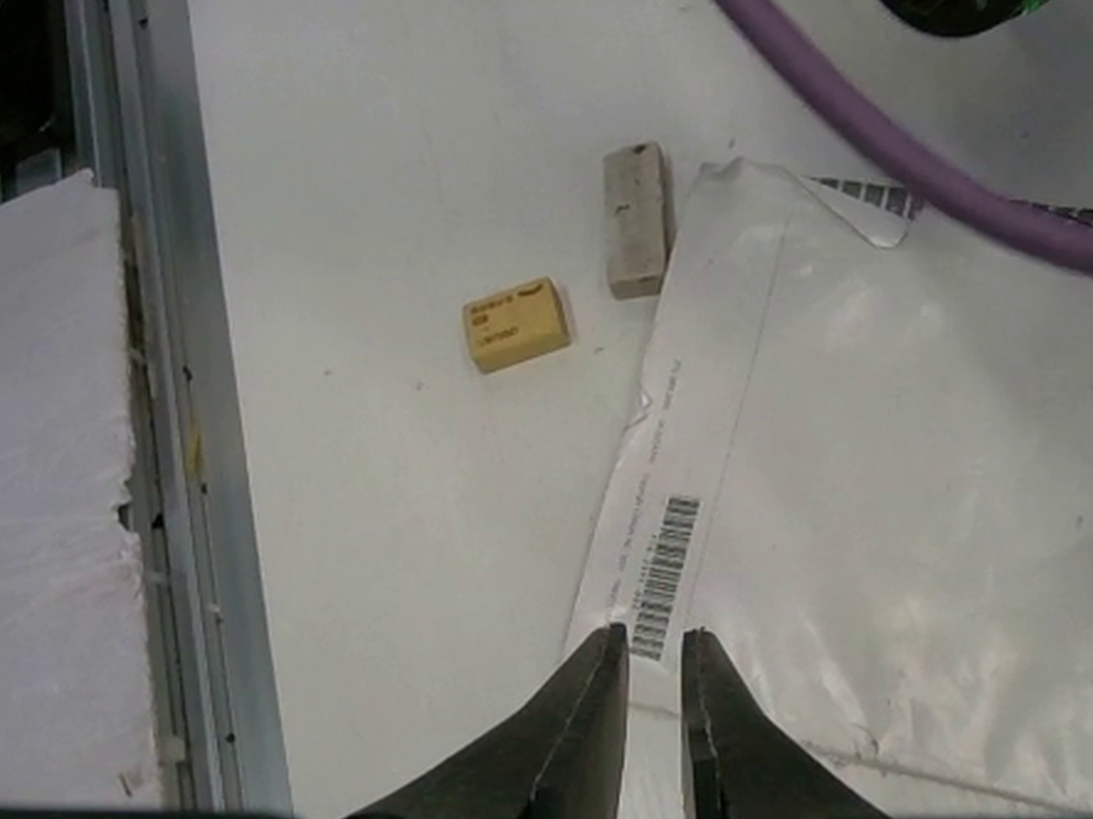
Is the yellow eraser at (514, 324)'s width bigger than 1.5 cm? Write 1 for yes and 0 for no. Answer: 1
